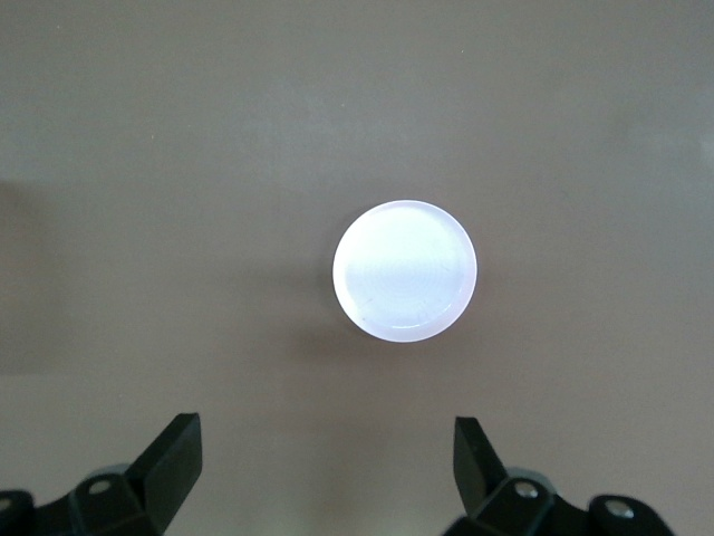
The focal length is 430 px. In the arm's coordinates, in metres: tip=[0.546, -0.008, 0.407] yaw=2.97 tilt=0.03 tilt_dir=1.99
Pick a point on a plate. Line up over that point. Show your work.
Plate: pixel (405, 268)
Where the gripper would land: (343, 272)
Gap right in the picture ≈ 0.082 m
Gap up in the picture ≈ 0.004 m
Picture right, in the arm's axes = (cos(yaw), sin(yaw)) = (cos(2.97), sin(2.97)) = (-0.985, 0.171)
Picture up, in the arm's axes = (-sin(yaw), cos(yaw)) = (-0.171, -0.985)
Move = gap right × picture right + gap up × picture up = 0.082 × (-0.985, 0.171) + 0.004 × (-0.171, -0.985) = (-0.081, 0.010) m
Goal = tip + move = (0.546, -0.008) + (-0.081, 0.010) = (0.465, 0.002) m
Distance to move = √((-0.081)² + 0.010²) = 0.082 m
Lined up before the move (within 0.02 m)? 0.082 ≥ 0.02, so no
